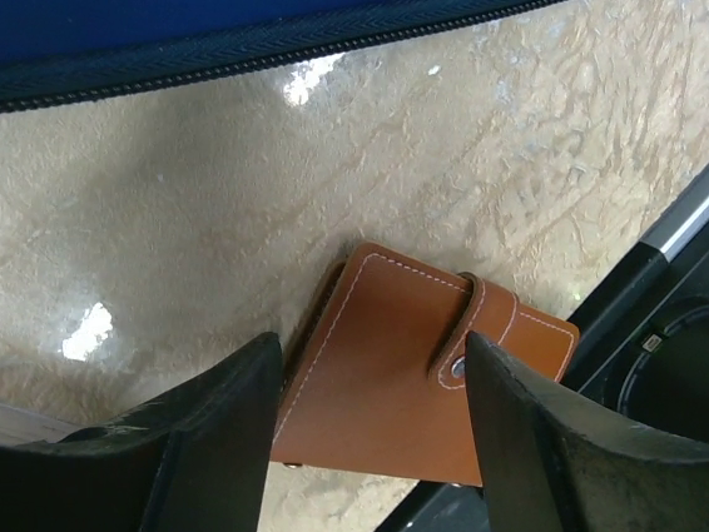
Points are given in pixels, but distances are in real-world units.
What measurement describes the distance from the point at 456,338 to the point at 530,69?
8.5cm

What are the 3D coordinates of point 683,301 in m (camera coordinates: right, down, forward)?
(0.147, 0.016, 0.211)

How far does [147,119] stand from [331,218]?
0.053m

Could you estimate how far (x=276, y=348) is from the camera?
0.446 ft

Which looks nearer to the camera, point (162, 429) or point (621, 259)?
point (162, 429)

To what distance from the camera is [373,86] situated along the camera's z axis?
0.429 feet

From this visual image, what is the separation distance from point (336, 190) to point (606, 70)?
0.098 m

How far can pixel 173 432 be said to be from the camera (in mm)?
75

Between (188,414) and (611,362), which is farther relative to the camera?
(611,362)

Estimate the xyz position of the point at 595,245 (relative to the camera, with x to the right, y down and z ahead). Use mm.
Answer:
(94, -8, 188)

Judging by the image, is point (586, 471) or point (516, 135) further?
point (516, 135)

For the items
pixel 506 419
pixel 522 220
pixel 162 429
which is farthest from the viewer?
pixel 522 220

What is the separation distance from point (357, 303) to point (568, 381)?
0.123 m

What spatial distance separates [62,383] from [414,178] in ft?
0.368

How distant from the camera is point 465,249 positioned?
0.539 ft

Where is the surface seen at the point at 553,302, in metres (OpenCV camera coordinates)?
(0.079, 0.014, 0.191)

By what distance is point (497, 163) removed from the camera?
6.11 inches

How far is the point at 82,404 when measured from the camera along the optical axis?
0.137 meters

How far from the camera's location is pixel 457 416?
17.5 cm

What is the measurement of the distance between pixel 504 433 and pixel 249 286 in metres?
0.079

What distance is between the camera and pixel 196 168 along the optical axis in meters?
0.123

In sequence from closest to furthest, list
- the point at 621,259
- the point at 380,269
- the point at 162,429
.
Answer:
the point at 162,429, the point at 380,269, the point at 621,259

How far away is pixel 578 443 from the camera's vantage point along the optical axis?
64 mm
